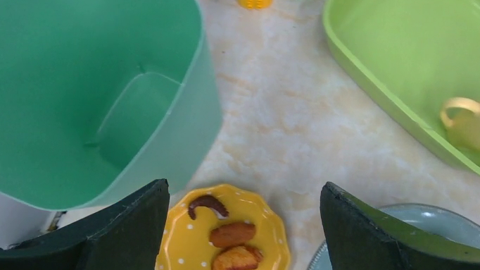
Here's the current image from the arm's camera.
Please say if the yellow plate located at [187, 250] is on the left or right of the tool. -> Left.
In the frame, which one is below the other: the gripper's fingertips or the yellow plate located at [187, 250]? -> The yellow plate located at [187, 250].
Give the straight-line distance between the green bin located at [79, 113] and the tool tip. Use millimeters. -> Around 381 millimeters.
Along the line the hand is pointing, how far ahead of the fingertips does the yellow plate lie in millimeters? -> Around 94 millimeters.
